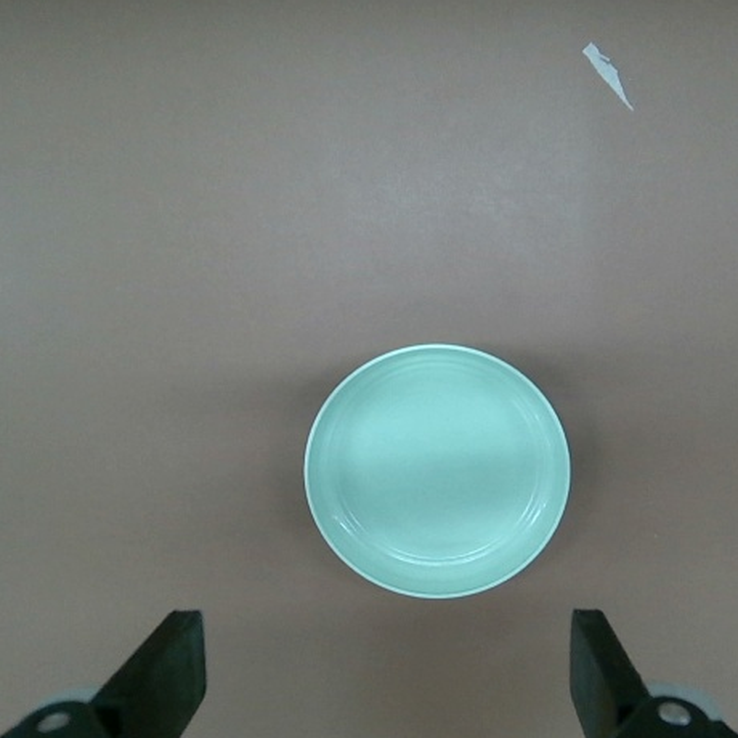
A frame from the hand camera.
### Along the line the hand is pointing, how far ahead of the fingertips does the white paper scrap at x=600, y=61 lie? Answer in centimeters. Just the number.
30

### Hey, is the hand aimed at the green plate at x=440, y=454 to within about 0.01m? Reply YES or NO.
NO

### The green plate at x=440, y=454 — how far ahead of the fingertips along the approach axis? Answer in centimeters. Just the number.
32

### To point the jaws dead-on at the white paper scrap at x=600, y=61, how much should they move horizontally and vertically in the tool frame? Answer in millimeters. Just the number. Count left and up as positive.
(-131, 268)

